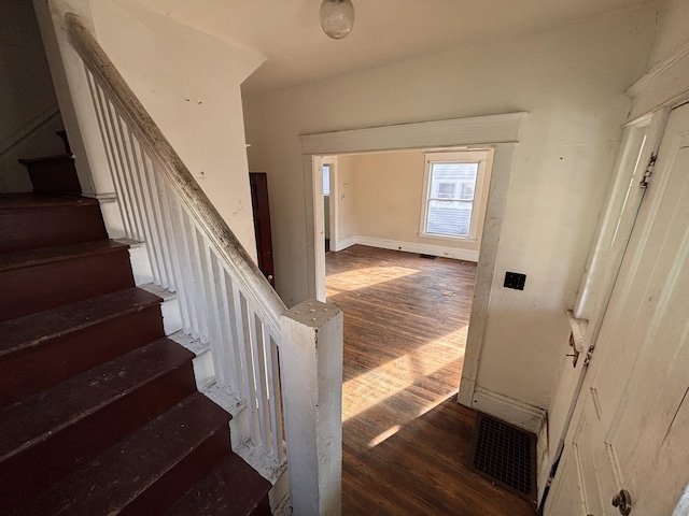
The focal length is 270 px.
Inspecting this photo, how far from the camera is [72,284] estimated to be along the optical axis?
3.51 ft

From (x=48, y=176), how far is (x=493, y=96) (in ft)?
8.55

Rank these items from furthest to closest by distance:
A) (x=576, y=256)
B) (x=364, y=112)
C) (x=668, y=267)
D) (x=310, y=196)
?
(x=310, y=196)
(x=364, y=112)
(x=576, y=256)
(x=668, y=267)

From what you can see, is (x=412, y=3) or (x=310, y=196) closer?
(x=412, y=3)

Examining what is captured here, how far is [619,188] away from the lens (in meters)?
1.36

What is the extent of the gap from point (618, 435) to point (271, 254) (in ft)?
8.91

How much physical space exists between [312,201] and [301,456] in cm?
206

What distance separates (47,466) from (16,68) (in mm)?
2382

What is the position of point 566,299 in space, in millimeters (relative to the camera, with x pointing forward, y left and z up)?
(1657, -1383, -258)

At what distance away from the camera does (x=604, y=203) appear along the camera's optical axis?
1.45 m

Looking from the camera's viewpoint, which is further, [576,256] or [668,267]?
[576,256]

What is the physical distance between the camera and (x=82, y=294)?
110cm

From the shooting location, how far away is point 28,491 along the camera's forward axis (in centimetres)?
75

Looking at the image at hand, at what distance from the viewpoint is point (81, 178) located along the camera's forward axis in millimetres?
1276

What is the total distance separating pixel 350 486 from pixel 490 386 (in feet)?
4.04

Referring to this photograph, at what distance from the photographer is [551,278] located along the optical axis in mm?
1667

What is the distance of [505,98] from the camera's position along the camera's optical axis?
159 cm

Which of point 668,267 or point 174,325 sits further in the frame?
point 174,325

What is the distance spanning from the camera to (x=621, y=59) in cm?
129

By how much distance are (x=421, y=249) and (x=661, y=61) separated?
5.12 m

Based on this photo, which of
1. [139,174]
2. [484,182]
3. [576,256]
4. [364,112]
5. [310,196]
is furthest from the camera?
[484,182]

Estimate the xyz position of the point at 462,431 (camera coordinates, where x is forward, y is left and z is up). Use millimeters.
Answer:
(1944, -861, -1269)

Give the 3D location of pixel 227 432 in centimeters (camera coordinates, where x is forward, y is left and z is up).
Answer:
(105, 46, -69)
